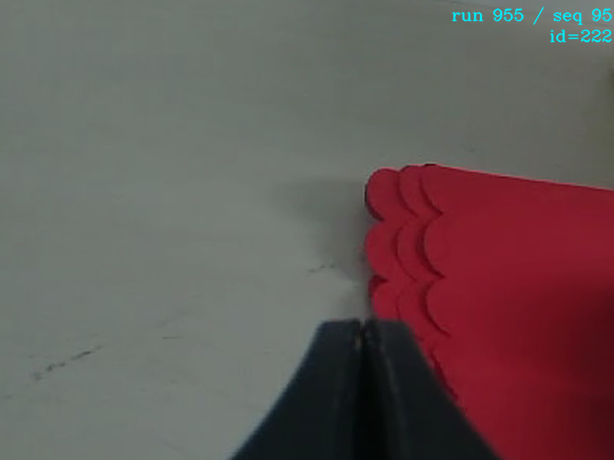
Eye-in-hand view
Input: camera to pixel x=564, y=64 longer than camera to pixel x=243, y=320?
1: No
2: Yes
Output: 2
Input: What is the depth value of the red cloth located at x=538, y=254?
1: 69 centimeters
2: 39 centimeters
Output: 2
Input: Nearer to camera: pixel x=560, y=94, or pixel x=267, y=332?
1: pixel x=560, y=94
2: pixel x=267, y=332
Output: 2
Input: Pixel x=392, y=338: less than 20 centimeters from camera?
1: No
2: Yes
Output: 2
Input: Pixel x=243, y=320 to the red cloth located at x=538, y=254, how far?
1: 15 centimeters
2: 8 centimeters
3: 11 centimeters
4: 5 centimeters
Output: 1
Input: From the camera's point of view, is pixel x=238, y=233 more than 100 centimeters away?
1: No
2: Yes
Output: 1
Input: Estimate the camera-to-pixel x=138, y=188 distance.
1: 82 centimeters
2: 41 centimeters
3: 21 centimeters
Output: 2
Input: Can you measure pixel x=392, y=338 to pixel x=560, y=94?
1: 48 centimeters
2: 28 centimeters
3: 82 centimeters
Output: 1
